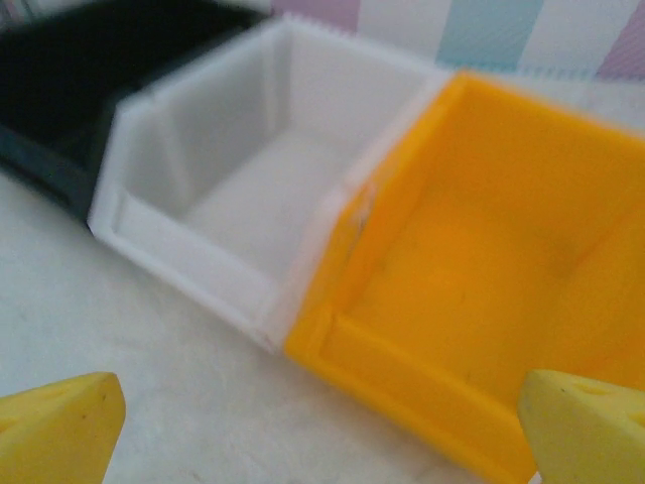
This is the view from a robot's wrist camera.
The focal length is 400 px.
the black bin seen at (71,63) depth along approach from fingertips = 23 centimetres
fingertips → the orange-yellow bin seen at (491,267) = 18 centimetres
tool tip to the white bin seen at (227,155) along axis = 20 centimetres
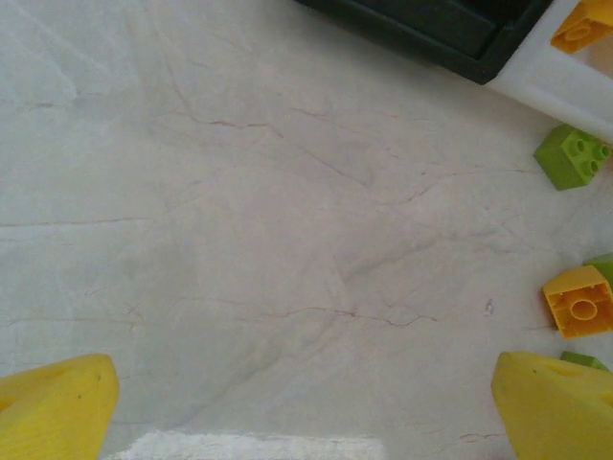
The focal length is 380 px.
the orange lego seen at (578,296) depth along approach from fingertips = 11 centimetres
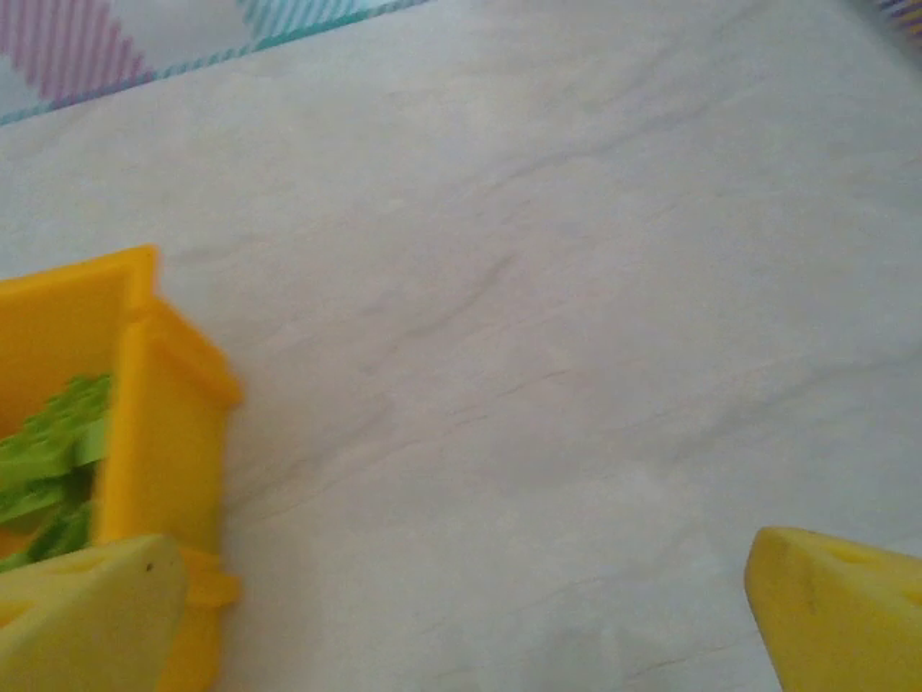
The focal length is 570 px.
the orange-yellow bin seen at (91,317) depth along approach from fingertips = 15 centimetres
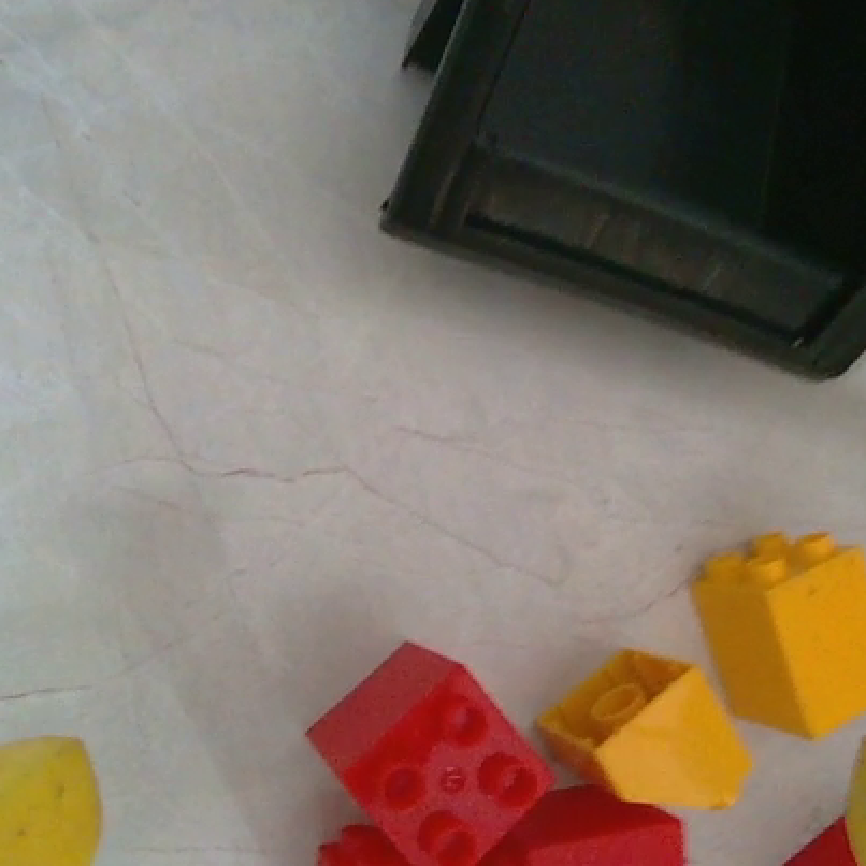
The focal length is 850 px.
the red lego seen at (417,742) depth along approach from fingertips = 5 centimetres
